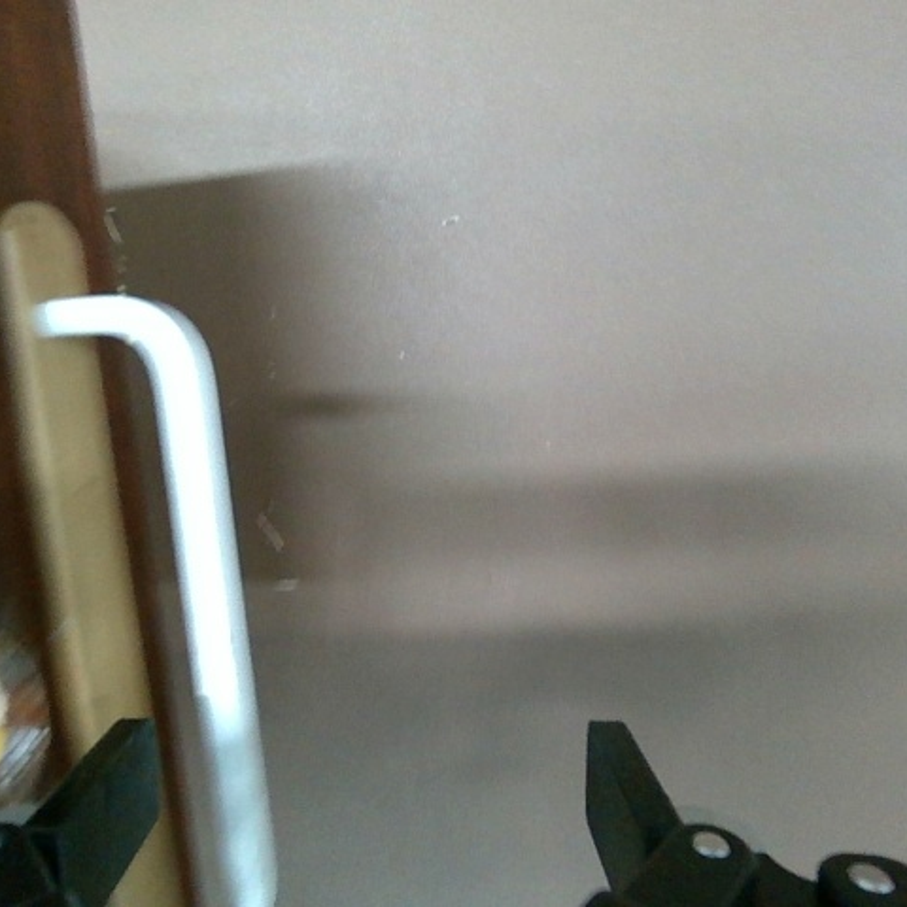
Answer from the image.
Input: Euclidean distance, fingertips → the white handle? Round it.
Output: Estimated at 0.10 m.
